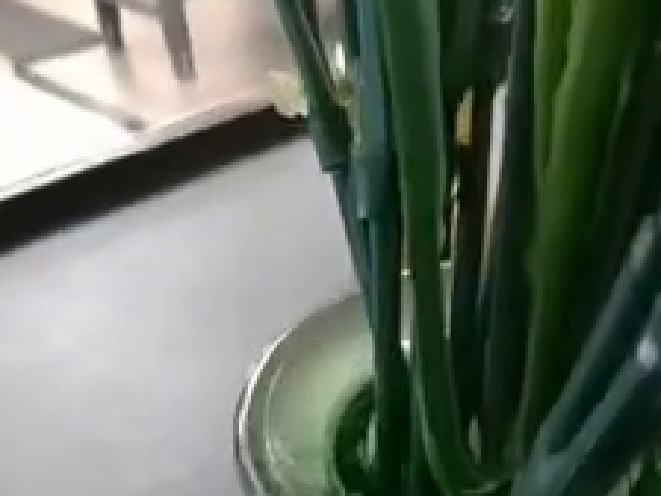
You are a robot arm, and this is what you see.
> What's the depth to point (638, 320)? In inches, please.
~2.6 inches
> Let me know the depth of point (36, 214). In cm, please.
~46.7 centimetres
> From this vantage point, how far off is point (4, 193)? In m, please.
~0.470 metres
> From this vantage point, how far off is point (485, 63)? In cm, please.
~7.4 centimetres
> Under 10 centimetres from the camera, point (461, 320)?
yes
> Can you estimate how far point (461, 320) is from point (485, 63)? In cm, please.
~2.1 centimetres
